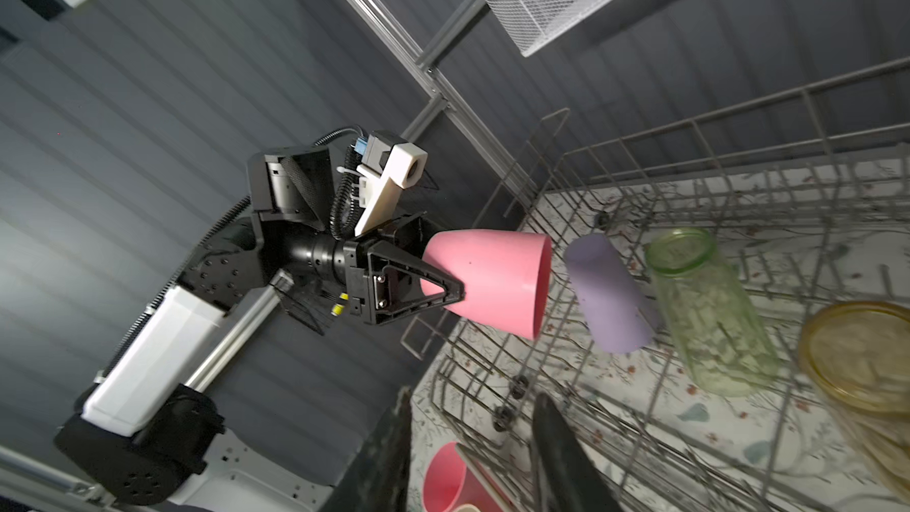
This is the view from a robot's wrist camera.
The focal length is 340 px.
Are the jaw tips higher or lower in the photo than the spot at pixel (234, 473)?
higher
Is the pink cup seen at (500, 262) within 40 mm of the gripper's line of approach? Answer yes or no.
no
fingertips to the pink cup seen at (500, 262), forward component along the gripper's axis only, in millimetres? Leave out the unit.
157
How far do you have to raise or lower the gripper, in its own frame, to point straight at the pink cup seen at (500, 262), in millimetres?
57 down
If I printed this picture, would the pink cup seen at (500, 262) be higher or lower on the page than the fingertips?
higher
